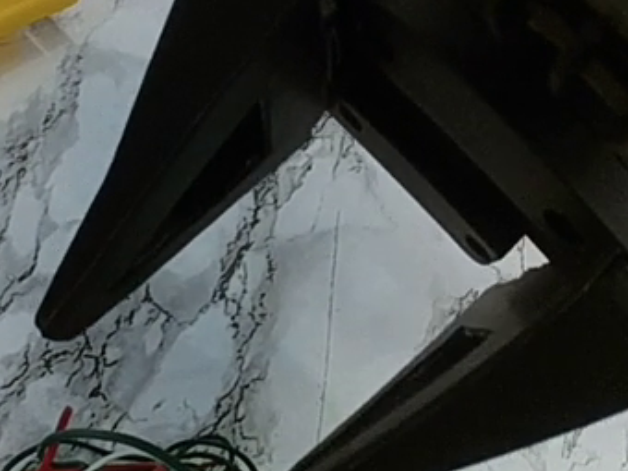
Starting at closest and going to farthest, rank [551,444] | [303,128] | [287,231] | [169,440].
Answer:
1. [303,128]
2. [169,440]
3. [287,231]
4. [551,444]

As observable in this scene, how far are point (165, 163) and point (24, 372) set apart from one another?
124 mm

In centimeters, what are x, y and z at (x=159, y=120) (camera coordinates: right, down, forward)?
(-2.4, -1.8, 9.5)

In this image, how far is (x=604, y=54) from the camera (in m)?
0.078

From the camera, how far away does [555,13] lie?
0.081 metres

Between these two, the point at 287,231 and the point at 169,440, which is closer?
the point at 169,440

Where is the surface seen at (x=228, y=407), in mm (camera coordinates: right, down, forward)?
(-30, 61, 216)

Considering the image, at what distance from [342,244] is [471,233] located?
0.151m

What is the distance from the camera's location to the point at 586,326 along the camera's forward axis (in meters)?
0.082

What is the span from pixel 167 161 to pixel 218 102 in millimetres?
12

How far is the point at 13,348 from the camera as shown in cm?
18.5

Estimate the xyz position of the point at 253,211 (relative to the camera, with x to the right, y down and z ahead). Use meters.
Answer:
(-0.025, -0.010, 0.264)

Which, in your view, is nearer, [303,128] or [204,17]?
[204,17]

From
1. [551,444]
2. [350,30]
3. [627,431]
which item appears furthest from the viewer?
[627,431]

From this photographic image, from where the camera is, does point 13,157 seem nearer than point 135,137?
No

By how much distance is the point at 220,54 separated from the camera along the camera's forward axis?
91mm

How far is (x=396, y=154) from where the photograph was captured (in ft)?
0.442

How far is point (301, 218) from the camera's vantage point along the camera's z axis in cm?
27.6

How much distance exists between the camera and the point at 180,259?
234mm

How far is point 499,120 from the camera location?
8.6 centimetres

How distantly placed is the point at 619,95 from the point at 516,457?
0.240m

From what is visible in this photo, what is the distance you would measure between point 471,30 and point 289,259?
183 millimetres

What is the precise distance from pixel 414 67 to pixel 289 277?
0.170m
